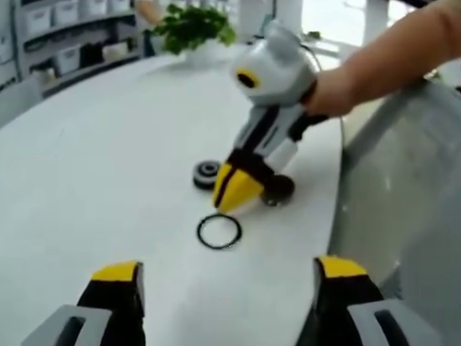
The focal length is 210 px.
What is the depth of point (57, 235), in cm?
19.0
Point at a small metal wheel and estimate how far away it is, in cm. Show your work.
Position in the image: (205, 171)
Edge pixels: (201, 188), (208, 160)
Apparent span = √((208 − 201)² + (188 − 160)²) = 29 px
True span ≈ 3.7 cm
Distance from the camera = focal length × true span ÷ apparent span = 210 × 3.7 ÷ 29 = 26.8 cm
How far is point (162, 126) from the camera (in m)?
0.393
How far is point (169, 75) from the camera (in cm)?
73.3
